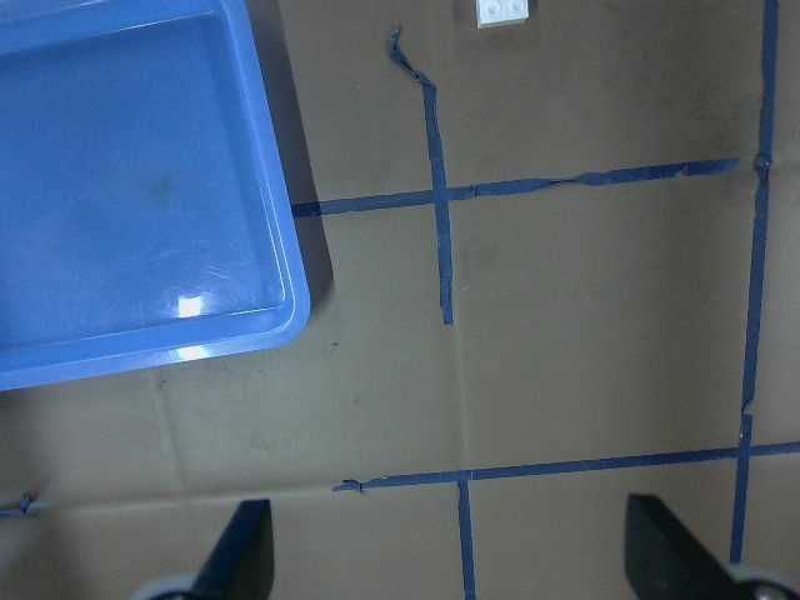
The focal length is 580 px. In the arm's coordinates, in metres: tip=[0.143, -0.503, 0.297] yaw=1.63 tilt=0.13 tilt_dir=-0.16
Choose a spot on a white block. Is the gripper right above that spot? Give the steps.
White block: at (501, 18)
Spot straight below the gripper: (429, 291)
Error right in the image ≈ 0.049 m
Error up in the image ≈ 0.190 m
Image right, in the arm's axes = (cos(yaw), sin(yaw)) = (cos(1.63), sin(1.63)) = (-0.059, 0.998)
Image up, in the arm's axes = (-sin(yaw), cos(yaw)) = (-0.998, -0.059)
Move = error right * image right + error up * image up = 0.049 * (-0.059, 0.998) + 0.190 * (-0.998, -0.059) = (-0.193, 0.038) m
Goal = tip + move = (0.143, -0.503) + (-0.193, 0.038) = (-0.050, -0.465) m
Length of the move = sqrt((-0.193)^2 + 0.038^2) = 0.197 m
Lined up (within 0.02 m)? 0.197 >= 0.02, so no
